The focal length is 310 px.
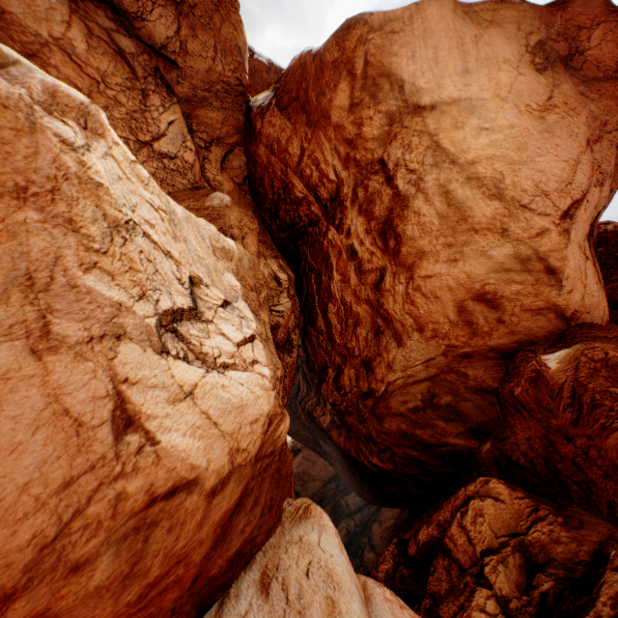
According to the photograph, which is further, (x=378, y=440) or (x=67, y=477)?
(x=378, y=440)

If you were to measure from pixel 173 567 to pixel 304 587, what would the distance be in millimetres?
2447

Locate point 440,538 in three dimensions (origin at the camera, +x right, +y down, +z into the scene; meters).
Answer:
(4.57, 7.95, 10.71)

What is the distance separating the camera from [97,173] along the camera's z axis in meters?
4.92

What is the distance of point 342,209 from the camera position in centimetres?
1505

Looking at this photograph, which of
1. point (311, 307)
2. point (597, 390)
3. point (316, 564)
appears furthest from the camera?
point (311, 307)

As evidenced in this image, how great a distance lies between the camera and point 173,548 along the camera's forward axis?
472 centimetres

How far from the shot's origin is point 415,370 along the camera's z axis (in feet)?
44.7

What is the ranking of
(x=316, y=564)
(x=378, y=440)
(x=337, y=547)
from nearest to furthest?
1. (x=316, y=564)
2. (x=337, y=547)
3. (x=378, y=440)

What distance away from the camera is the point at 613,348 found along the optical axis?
10438mm

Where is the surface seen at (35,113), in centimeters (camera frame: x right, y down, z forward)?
(-366, -261, 413)

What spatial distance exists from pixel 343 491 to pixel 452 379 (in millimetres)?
19233

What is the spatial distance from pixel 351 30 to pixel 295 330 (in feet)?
45.2

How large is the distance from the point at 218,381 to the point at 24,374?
2.87 m

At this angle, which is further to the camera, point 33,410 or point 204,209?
point 204,209

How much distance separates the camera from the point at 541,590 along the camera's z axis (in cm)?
799

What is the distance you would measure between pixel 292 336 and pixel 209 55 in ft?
54.9

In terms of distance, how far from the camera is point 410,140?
11938mm

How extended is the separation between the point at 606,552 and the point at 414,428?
656cm

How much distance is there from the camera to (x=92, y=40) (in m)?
11.7

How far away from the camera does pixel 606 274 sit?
22734 millimetres

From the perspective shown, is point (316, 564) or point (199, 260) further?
point (199, 260)

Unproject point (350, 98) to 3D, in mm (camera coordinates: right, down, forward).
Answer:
(1748, -8947, 13164)
